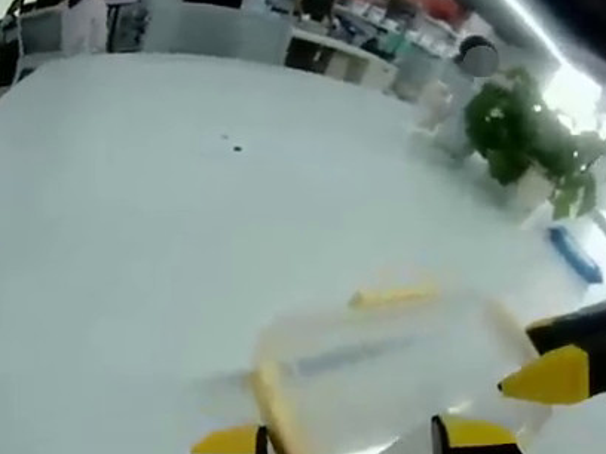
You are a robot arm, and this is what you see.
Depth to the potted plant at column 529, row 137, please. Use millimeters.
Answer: 487 mm
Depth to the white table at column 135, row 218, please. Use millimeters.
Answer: 247 mm
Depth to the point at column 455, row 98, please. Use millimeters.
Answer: 743 mm
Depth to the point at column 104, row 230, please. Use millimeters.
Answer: 226 mm
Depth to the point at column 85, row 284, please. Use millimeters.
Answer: 185 mm
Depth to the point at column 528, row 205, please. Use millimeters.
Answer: 526 mm
